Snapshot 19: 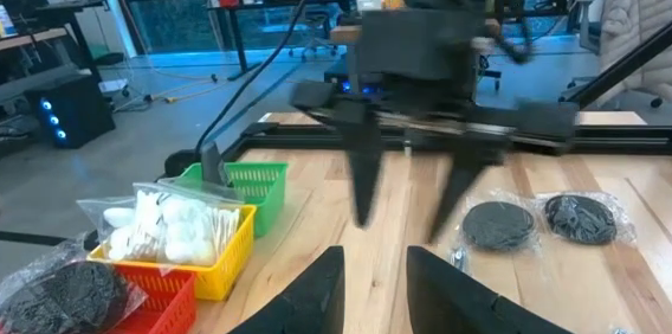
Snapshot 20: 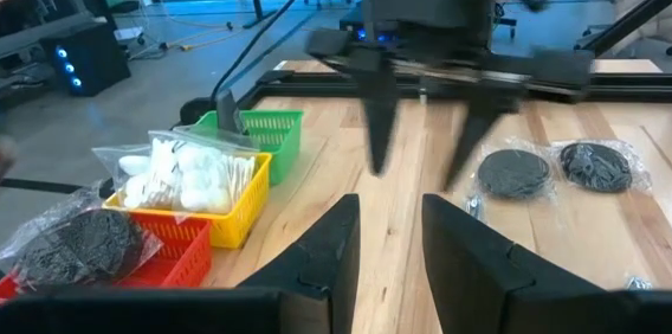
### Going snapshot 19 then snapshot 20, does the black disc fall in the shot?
no

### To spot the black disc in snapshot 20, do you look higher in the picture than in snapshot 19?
yes

